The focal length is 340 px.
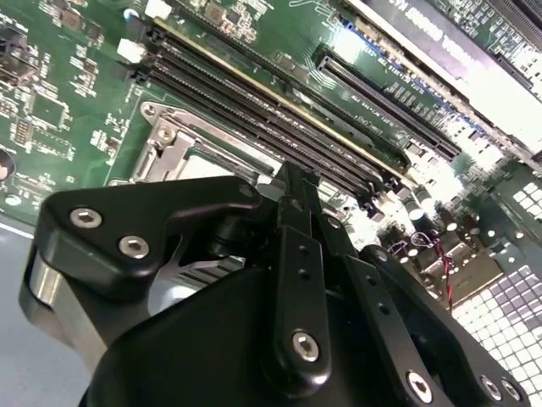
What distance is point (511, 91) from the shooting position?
3.71 inches

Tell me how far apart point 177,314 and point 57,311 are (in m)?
0.029

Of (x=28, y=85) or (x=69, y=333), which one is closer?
(x=69, y=333)

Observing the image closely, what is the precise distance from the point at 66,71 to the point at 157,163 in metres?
0.060

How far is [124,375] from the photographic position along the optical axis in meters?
0.052

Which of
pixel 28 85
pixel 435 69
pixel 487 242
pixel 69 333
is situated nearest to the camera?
pixel 69 333

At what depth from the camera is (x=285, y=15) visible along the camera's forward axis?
145 mm

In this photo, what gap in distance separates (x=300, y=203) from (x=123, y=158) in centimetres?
11.8

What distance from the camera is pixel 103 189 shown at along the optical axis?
8.2cm

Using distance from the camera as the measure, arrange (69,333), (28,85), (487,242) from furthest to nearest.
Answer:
(487,242)
(28,85)
(69,333)

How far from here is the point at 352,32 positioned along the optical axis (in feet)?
0.490

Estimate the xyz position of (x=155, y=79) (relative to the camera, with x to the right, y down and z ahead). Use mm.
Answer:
(-54, -58, 158)

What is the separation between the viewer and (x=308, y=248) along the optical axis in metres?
0.095

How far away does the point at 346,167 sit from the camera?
188 millimetres

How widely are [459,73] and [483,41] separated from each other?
83 mm

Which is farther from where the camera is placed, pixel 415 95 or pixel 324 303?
pixel 415 95

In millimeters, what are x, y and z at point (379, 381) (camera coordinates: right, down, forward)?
(22, 36, 67)

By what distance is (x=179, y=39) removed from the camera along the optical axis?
148 millimetres

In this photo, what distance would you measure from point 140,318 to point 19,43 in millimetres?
156

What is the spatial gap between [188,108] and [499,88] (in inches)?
5.24

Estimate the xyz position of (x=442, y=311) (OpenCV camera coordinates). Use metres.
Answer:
(0.051, 0.033, 0.098)

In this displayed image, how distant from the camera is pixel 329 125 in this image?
6.66 inches
